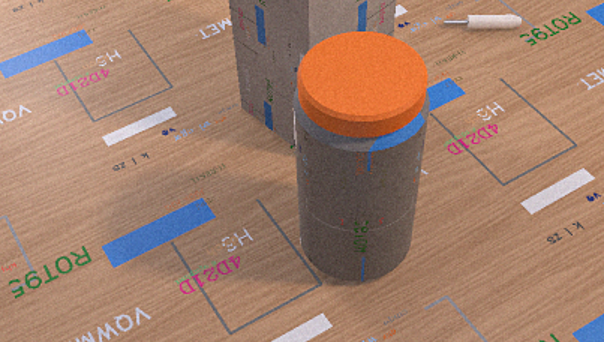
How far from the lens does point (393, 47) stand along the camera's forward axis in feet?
1.351

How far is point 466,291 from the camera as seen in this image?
0.483 metres

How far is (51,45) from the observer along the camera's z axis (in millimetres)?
638

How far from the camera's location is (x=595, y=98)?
1.914 ft

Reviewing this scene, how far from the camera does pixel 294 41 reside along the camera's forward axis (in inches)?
19.06

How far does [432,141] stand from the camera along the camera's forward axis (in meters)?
0.561

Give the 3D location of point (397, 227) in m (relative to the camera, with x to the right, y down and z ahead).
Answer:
(0.054, 0.032, 0.454)

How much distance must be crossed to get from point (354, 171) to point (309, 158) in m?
0.026

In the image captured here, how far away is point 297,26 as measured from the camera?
47.3 centimetres

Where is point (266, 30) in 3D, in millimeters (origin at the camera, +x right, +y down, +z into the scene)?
(-22, -86, 501)

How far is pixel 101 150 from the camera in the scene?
56.5 centimetres
